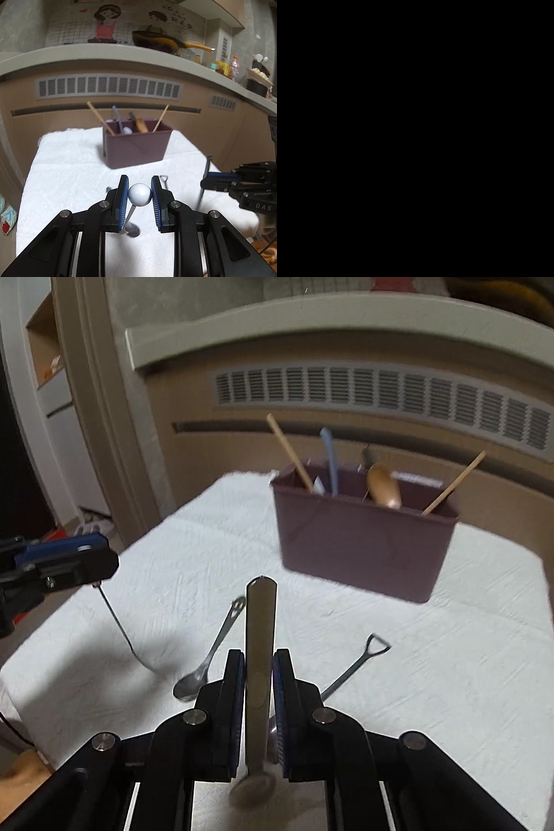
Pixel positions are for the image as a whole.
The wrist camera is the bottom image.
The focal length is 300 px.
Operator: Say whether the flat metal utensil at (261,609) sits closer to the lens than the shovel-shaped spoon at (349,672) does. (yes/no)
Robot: yes
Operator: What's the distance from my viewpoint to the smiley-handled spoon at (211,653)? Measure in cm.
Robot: The depth is 26.8 cm.
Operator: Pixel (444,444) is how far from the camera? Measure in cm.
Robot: Somewhere near 36.4 cm.
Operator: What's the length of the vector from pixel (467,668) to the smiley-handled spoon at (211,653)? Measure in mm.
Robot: Around 247 mm, point to point.
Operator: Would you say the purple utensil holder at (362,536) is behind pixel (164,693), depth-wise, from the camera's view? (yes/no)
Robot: yes
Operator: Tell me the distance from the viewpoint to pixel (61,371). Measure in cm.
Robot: It's about 95.3 cm away.
